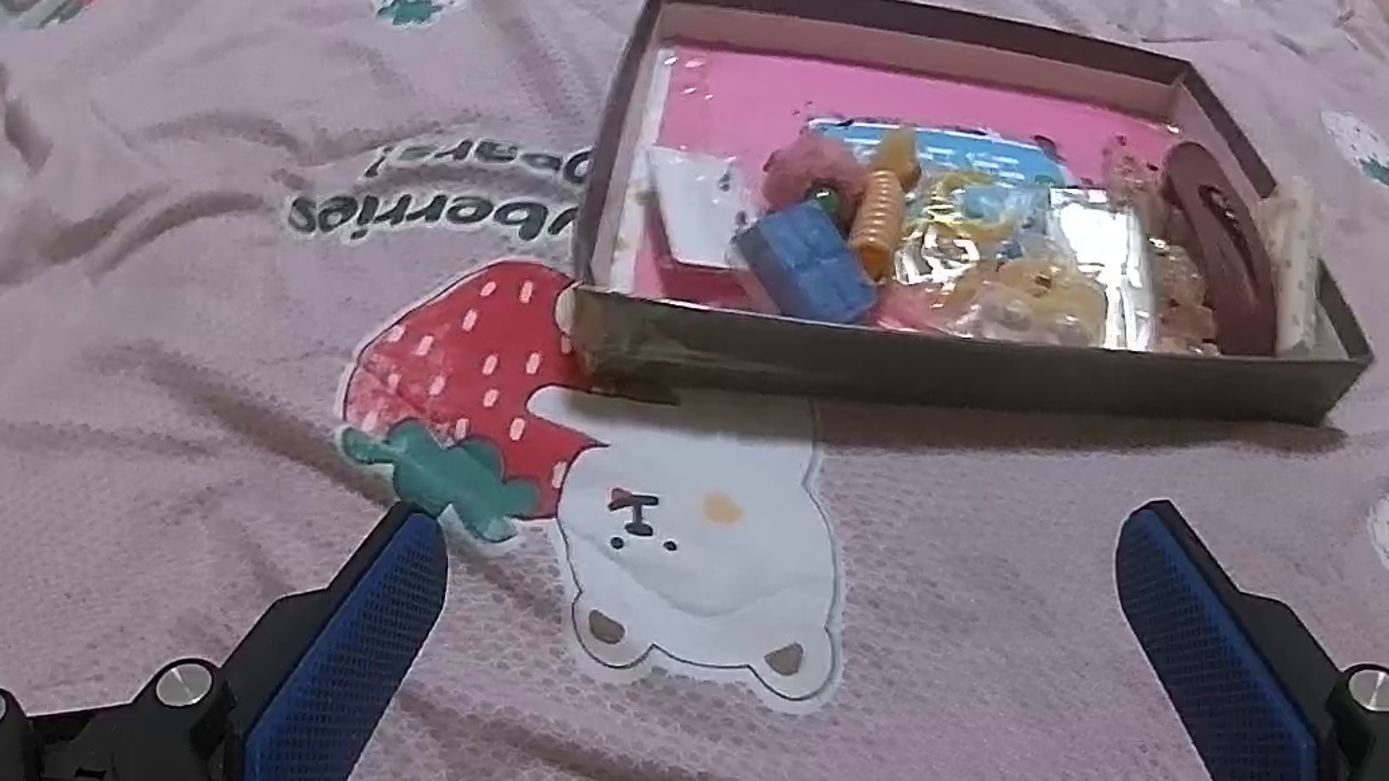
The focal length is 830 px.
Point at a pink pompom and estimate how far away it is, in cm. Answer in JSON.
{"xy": [811, 162], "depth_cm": 30.1}
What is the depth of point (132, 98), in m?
0.307
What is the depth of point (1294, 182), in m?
0.303
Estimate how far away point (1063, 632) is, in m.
0.213
